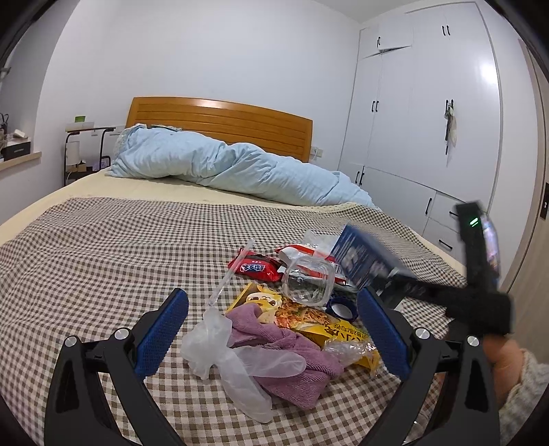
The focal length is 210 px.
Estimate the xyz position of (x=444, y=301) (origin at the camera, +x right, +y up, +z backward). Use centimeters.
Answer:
(14.9, -6.2, -12.6)

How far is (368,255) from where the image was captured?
0.824 feet

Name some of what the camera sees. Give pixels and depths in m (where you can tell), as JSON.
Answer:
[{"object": "light blue duvet", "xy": [219, 167], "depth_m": 0.911}, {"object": "purple cloth", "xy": [308, 380], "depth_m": 0.144}, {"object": "carton", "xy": [360, 254], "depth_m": 0.266}, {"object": "clear cup", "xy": [307, 278]}, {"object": "brown checked blanket", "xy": [102, 247], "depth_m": 0.342}, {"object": "red wrapper", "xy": [256, 265], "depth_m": 0.376}]

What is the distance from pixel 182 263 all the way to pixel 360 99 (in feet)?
7.643

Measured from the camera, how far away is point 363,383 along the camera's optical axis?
18.7cm

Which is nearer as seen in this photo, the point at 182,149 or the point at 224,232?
the point at 224,232

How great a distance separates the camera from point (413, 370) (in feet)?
0.152

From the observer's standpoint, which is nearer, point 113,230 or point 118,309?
point 118,309

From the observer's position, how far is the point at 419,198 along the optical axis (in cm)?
126.1

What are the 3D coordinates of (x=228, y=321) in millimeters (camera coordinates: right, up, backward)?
(-43, -93, -194)

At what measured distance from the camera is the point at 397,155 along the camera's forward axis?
56.60 inches

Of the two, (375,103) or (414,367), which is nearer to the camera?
(414,367)

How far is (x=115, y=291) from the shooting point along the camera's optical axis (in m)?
0.255

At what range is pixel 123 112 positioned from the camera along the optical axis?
1359 millimetres

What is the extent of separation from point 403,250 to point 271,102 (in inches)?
69.78

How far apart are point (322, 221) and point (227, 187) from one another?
17.55 inches

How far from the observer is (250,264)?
15.14 inches

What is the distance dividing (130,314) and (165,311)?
0.704 ft
